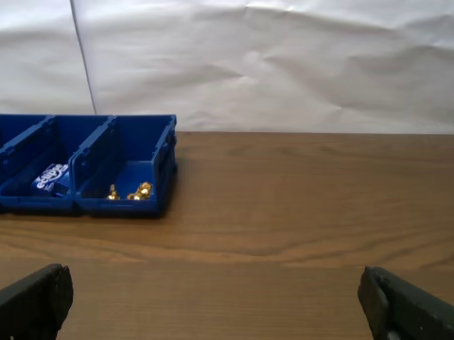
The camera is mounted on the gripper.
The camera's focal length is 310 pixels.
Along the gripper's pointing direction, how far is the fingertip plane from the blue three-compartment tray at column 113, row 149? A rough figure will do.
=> 14 in forward.
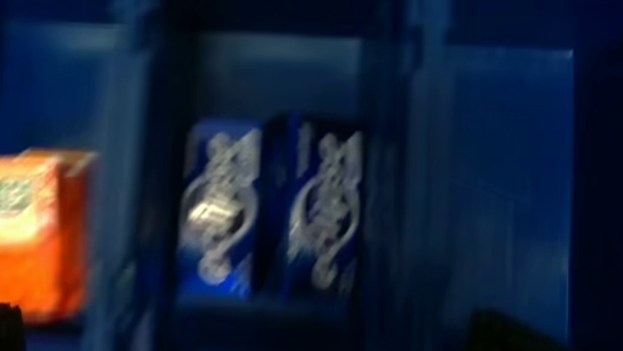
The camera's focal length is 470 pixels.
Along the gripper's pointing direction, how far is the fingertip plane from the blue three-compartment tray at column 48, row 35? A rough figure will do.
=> 6 in forward.
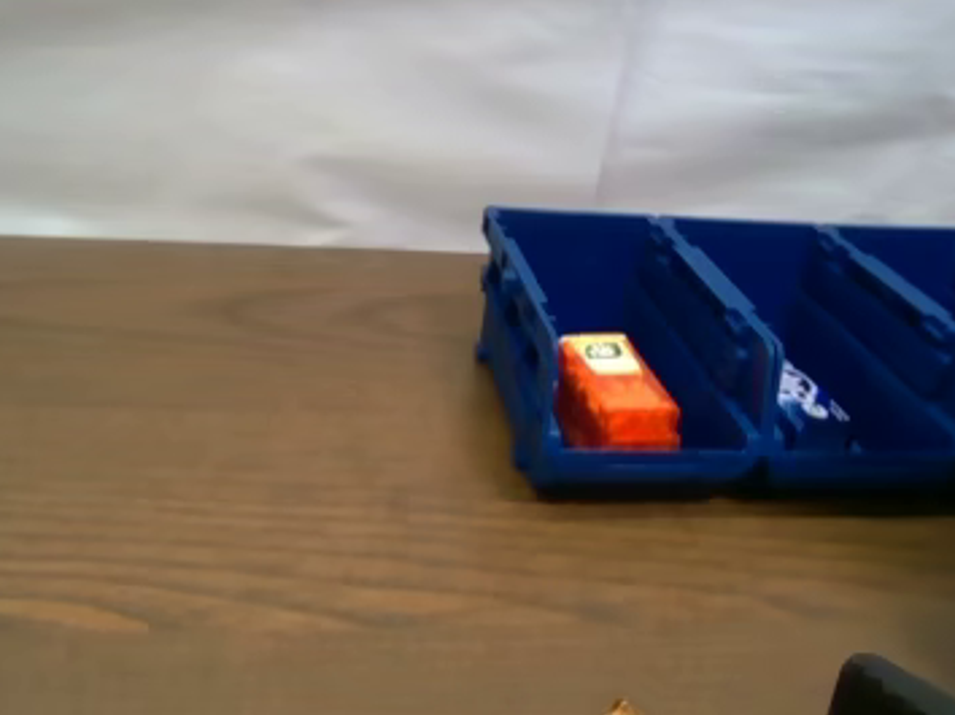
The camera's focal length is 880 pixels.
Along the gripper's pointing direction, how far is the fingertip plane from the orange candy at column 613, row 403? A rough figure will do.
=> 11 in forward.
